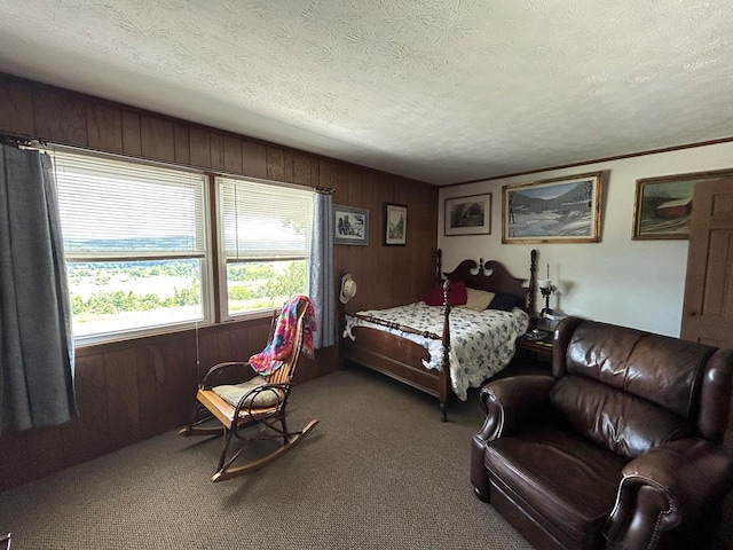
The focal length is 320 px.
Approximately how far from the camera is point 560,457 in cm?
157

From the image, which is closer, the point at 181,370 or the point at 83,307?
the point at 83,307

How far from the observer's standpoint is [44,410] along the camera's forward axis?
1.92 metres

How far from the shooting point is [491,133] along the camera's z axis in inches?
106

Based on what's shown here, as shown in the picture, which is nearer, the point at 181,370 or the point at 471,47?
the point at 471,47

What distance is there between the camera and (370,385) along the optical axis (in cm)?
340

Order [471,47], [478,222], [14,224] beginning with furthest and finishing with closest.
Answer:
[478,222]
[14,224]
[471,47]

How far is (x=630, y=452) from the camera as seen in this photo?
1576 millimetres

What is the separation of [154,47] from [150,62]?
6.7 inches

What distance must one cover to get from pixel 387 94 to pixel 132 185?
75.0 inches

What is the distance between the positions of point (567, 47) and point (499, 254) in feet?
10.1

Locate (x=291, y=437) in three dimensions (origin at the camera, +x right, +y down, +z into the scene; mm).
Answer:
(-568, 1228, 2395)

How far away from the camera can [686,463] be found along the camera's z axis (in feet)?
4.07

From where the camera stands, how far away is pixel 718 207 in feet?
8.35

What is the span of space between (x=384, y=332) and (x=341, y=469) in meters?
1.37

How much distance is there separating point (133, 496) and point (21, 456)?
78 centimetres

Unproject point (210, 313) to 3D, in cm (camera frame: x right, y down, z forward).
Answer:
(-135, 33, 273)

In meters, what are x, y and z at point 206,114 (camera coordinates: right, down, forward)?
(-1.18, -1.19, 2.34)

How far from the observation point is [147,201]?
2.35 m

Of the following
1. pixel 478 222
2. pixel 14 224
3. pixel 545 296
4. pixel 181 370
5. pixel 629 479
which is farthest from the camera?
pixel 478 222

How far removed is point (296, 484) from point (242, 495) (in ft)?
1.03

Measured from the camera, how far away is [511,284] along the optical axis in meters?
4.18

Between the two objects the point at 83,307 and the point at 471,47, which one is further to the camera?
the point at 83,307
